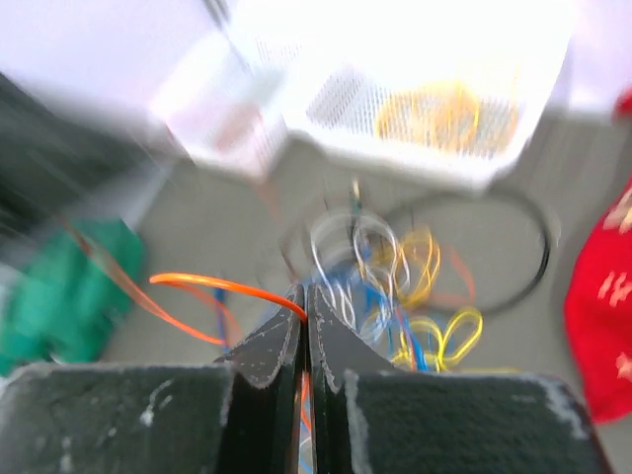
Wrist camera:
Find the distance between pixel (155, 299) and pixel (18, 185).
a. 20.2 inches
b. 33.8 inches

a. 20.2 inches

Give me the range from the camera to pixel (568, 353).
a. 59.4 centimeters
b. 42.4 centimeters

b. 42.4 centimeters

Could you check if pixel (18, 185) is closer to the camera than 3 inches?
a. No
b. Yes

a. No

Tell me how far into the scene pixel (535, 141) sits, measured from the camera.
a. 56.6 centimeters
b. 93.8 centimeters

a. 56.6 centimeters

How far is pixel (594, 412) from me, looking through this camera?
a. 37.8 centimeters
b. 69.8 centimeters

a. 37.8 centimeters

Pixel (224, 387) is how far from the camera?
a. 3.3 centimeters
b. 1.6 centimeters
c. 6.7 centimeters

a. 3.3 centimeters

